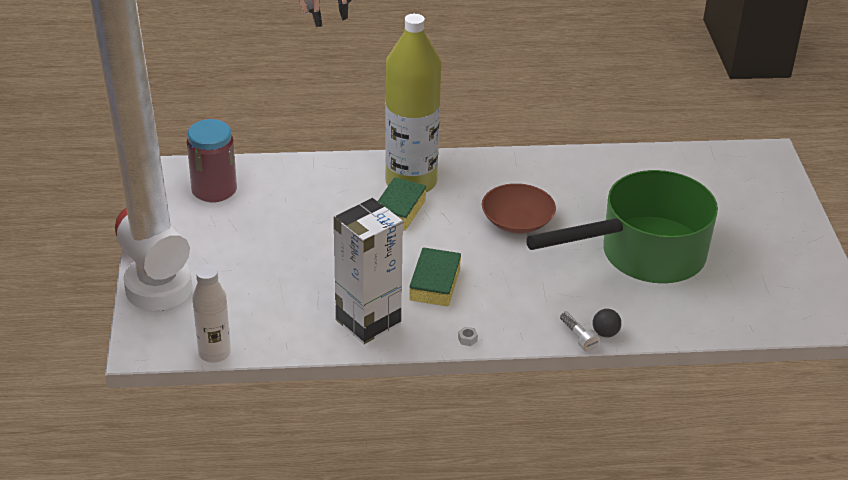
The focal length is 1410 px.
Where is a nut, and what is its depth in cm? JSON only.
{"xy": [467, 332], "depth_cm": 208.9}
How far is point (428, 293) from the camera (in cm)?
213.1
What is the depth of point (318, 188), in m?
2.362
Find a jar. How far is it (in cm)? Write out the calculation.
Pixel: (211, 160)
Edges: (208, 119), (214, 201)
Apparent size = √((214 − 208)² + (201 − 119)²) = 82 px
True size ≈ 13.4 cm
Depth = focal length × true size / apparent size = 1410 × 13.4 / 82 = 230.4 cm
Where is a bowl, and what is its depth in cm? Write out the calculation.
Pixel: (518, 207)
Edges: (482, 208), (555, 208)
Apparent size = 555 − 482 = 73 px
True size ≈ 11.9 cm
Depth = focal length × true size / apparent size = 1410 × 11.9 / 73 = 229.8 cm
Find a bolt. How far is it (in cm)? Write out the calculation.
Pixel: (584, 336)
Edges: (562, 313), (595, 346)
Apparent size = √((595 − 562)² + (346 − 313)²) = 47 px
True size ≈ 7.2 cm
Depth = focal length × true size / apparent size = 1410 × 7.2 / 47 = 216.0 cm
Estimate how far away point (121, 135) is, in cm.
193.5
